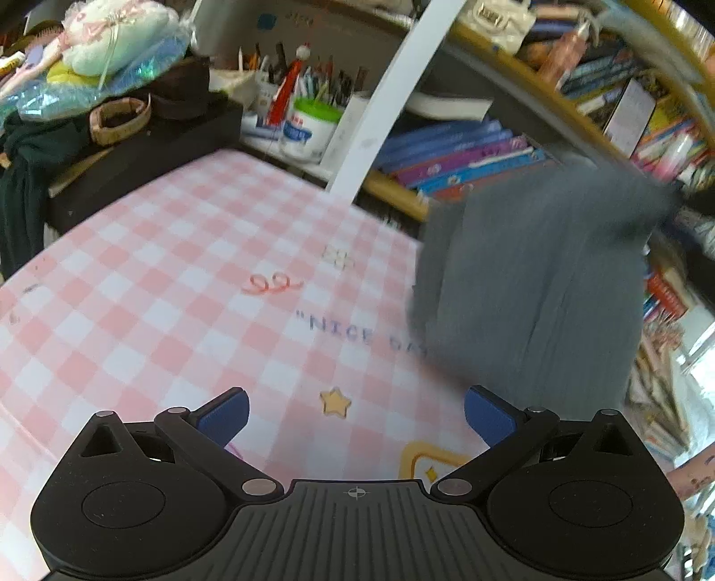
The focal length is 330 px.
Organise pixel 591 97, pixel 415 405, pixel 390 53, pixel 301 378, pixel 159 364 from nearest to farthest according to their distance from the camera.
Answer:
pixel 159 364 → pixel 301 378 → pixel 415 405 → pixel 591 97 → pixel 390 53

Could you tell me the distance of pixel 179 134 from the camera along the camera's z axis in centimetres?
34.1

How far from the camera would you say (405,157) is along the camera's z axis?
51.8cm

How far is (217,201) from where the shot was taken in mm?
355

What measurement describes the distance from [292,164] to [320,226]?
0.662 feet

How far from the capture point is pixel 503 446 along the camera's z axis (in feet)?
0.239

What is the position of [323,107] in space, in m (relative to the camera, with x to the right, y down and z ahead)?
(-0.061, -0.352, 0.504)

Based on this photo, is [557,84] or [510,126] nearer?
[557,84]

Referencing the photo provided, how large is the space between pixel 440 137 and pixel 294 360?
438 mm

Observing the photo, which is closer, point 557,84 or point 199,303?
point 199,303

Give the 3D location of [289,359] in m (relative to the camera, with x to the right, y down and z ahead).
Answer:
(-0.054, 0.040, 0.257)

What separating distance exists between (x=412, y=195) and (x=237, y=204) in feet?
0.961

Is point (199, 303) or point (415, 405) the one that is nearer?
point (199, 303)

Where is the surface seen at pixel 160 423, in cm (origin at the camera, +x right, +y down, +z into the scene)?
(-5.6, 3.2, 7.9)

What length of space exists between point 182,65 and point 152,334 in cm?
34.2

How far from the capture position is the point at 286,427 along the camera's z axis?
0.709 feet

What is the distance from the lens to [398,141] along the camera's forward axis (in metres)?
0.506

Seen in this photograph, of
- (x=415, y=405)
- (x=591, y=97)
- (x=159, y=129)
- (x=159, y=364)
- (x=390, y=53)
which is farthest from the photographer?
(x=390, y=53)

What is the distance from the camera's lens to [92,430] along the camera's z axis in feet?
0.221

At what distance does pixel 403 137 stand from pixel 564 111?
0.891ft

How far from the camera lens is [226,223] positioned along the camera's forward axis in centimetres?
33.4

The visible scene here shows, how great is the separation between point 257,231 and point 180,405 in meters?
0.218

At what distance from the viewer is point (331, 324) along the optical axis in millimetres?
304
